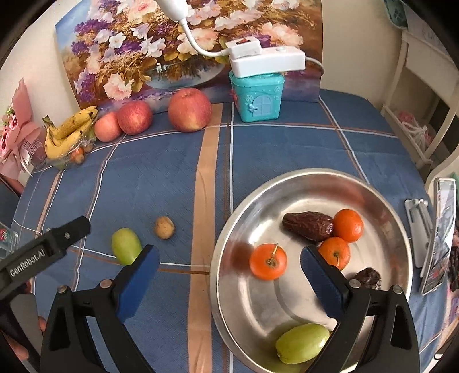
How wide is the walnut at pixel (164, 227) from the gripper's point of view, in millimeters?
25 mm or so.
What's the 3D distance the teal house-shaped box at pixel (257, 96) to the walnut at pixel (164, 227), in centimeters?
Close to 22.8 cm.
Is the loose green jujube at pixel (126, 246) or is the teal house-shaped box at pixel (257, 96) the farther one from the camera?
the teal house-shaped box
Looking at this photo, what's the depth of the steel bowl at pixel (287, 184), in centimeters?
Around 18.3 cm.
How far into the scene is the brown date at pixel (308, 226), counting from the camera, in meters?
About 0.161 m.
